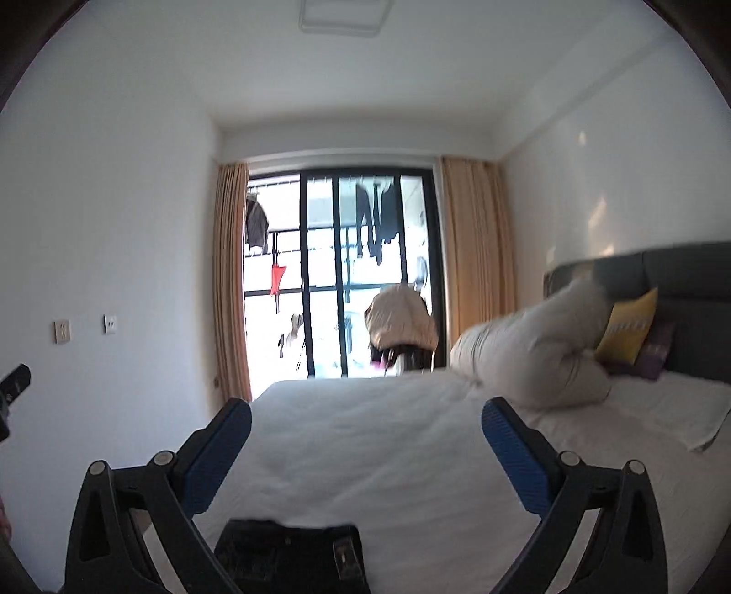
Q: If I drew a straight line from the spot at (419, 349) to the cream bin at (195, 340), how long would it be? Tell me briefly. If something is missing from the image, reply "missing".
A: missing
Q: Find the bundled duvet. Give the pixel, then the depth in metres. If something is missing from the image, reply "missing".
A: (535, 361), 0.94 meters
